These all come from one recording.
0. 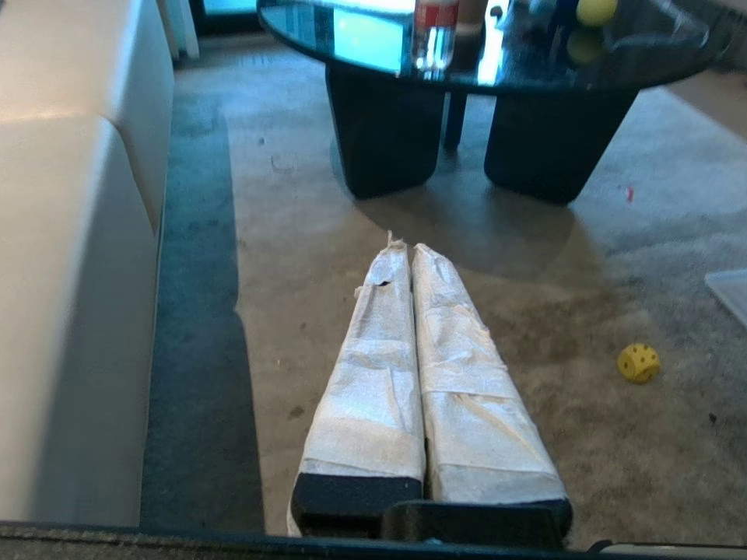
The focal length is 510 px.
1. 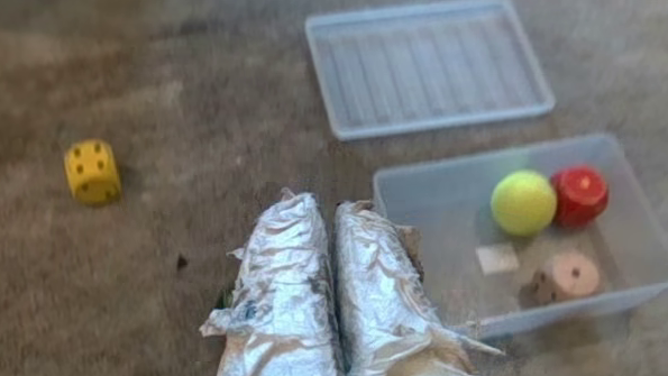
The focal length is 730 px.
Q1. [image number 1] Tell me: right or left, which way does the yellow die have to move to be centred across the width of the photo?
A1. Right

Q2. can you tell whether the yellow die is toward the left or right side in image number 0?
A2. Right

